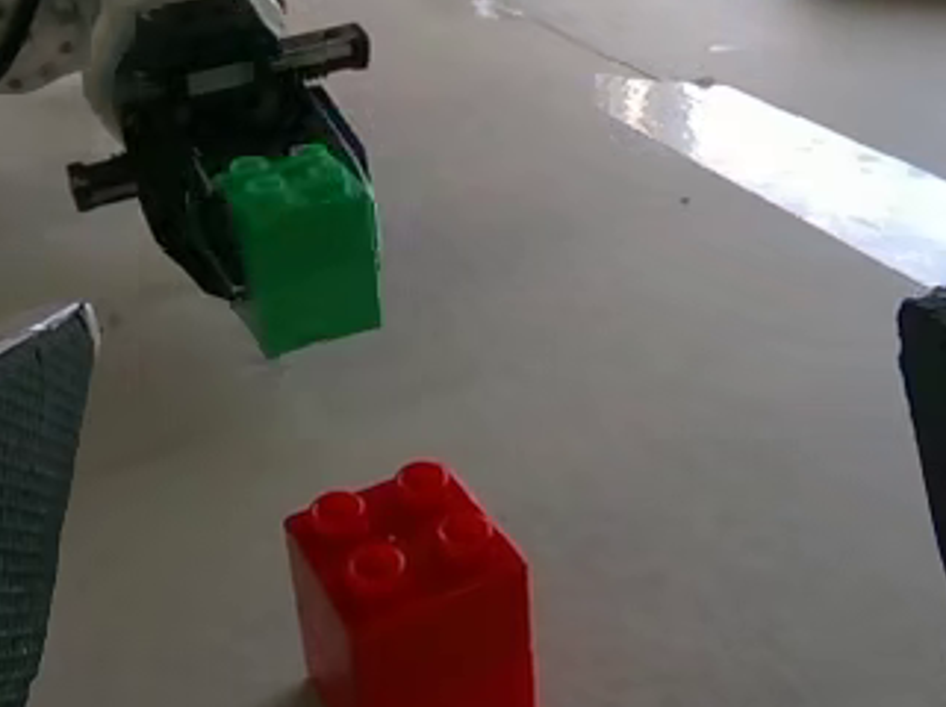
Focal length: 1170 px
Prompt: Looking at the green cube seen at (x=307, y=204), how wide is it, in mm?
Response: 32 mm

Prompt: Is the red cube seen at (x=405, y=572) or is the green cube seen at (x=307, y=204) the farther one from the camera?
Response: the green cube

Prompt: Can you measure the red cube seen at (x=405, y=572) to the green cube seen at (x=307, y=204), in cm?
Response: 11.1 cm

